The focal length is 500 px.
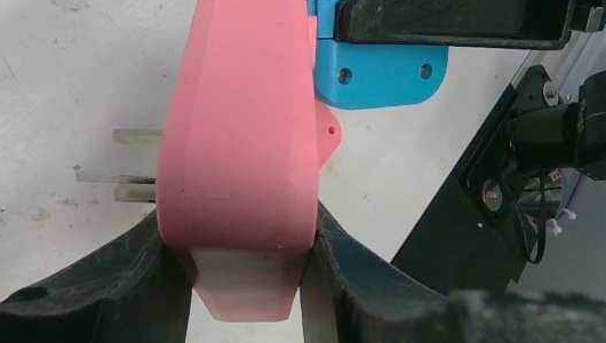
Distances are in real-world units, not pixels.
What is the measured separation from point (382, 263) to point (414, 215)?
36.1 centimetres

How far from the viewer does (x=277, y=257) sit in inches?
3.94

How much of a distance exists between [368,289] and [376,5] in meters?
0.110

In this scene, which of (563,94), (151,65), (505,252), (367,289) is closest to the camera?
(367,289)

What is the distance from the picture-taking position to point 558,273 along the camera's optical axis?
1.852 feet

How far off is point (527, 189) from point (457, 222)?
11.2cm

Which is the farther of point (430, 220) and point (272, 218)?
point (430, 220)

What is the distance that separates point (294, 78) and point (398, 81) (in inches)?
3.47

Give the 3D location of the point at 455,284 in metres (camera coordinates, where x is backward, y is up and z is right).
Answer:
(-0.465, -0.101, 0.137)

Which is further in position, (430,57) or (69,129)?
(69,129)

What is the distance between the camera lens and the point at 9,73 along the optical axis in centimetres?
26.3

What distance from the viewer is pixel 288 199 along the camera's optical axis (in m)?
0.090

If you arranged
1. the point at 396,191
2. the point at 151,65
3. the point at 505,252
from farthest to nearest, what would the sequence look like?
the point at 505,252 > the point at 396,191 > the point at 151,65

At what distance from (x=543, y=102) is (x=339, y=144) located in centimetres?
31.7

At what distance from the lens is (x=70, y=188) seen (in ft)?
0.914

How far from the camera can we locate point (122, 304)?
7.3cm

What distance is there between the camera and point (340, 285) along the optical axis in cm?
8.2

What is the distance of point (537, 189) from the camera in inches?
21.47

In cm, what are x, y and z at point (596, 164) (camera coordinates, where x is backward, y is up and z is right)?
(-44.1, 0.7, 25.0)

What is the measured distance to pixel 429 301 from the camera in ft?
0.239

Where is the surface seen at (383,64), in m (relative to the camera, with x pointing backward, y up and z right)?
(-0.179, 0.039, 0.029)

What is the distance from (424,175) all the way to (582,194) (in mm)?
265

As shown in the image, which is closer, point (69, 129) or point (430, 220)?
point (69, 129)
